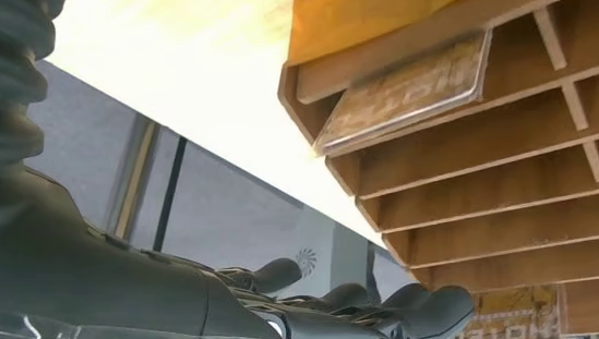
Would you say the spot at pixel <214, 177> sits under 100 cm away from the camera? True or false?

false

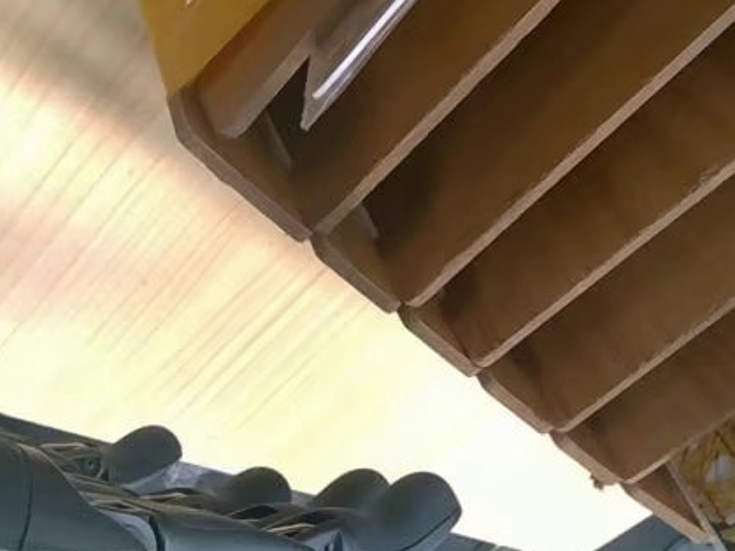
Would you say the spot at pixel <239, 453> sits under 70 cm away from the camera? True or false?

true

